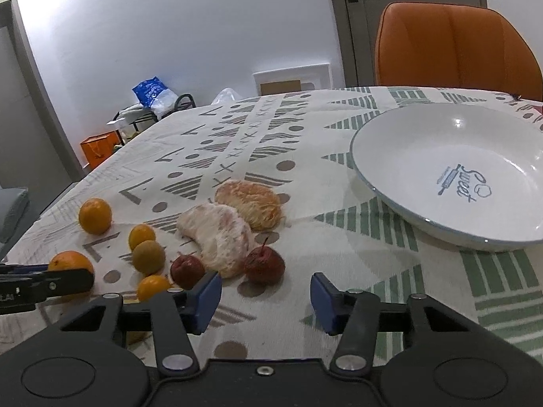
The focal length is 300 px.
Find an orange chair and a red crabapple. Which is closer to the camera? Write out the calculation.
Orange chair: at (455, 49), depth: about 55.8 cm
Red crabapple: at (263, 264), depth: about 18.1 cm
Depths: 18.1 < 55.8
Closer to the camera: red crabapple
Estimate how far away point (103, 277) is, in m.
0.23
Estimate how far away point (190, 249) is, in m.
0.23
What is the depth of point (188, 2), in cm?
147.6
